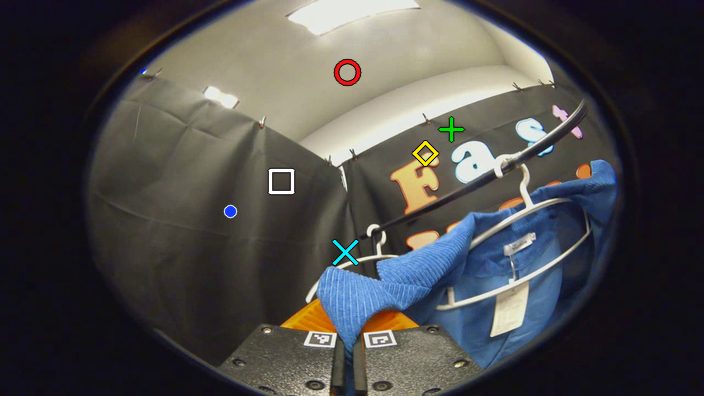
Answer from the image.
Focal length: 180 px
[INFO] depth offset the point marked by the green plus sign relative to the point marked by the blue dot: 0.298 m
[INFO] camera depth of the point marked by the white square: 0.705 m
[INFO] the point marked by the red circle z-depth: 1.361 m
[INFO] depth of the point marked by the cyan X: 0.825 m
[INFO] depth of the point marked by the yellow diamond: 0.825 m
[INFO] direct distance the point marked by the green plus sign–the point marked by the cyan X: 0.917 m
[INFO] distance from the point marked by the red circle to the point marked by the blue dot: 1.814 m
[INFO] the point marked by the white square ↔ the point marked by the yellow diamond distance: 0.714 m
